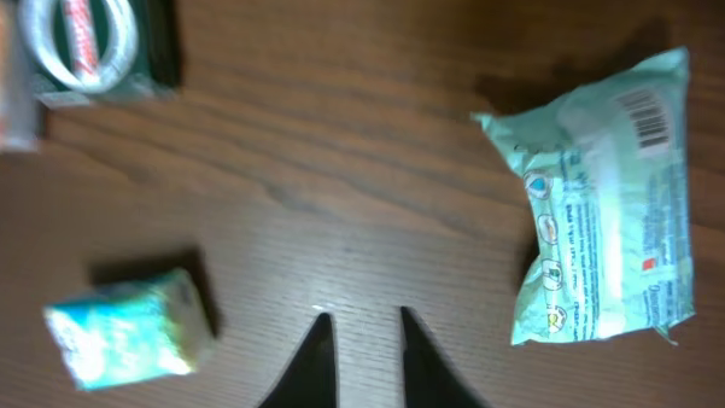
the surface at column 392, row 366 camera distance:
216 mm
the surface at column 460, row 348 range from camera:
209 mm
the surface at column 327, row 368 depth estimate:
69 mm
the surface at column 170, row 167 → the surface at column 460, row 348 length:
184 mm
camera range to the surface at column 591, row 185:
148 mm
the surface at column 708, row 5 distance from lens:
167 mm
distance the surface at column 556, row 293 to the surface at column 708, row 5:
139 mm
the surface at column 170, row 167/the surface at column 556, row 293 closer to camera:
the surface at column 556, row 293
